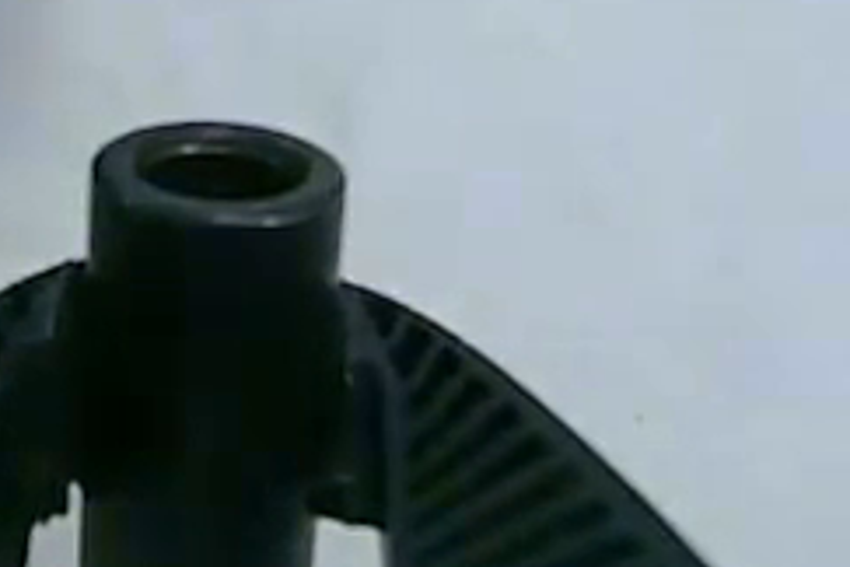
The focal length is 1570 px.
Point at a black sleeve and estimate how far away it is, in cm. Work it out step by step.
Pixel: (218, 218)
Edges: (82, 385), (348, 385)
Span in the image = 348 - 82 = 266 px
True span ~ 2.1 cm
Depth = focal length * true span / span in the image = 1570 * 2.1 / 266 = 12.4 cm
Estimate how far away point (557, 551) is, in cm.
9.8
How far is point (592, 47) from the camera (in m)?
0.208
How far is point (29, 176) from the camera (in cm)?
18.8
